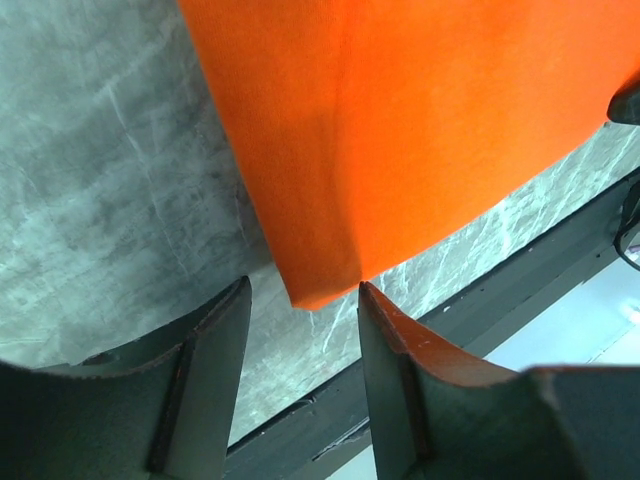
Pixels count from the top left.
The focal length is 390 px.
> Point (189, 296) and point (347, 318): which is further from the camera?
point (347, 318)
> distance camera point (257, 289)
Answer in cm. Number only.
15.7
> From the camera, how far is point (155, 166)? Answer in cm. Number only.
10.9
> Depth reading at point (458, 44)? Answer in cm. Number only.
13.2
